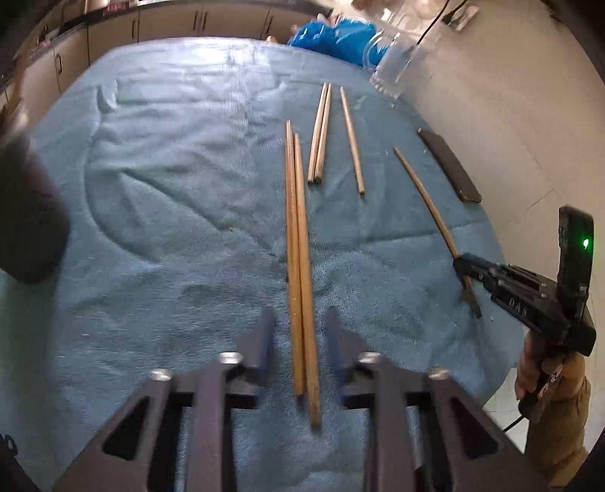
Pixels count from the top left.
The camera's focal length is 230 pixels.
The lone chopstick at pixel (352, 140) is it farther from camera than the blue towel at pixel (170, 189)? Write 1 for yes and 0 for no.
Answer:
1
